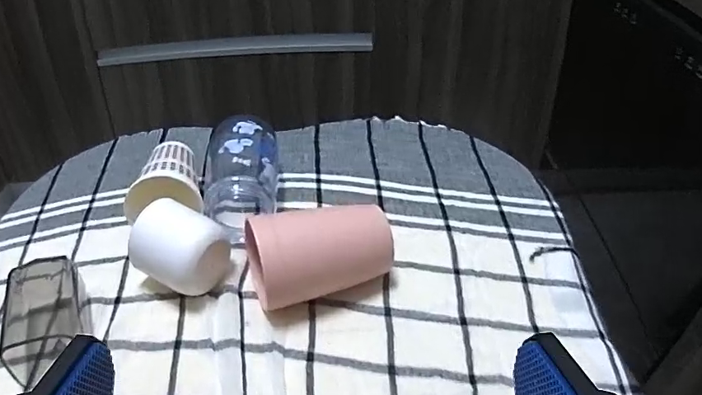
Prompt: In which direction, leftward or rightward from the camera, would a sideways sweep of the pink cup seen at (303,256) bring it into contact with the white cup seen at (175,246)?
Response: Leftward

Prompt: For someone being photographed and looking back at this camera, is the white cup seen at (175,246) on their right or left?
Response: Right

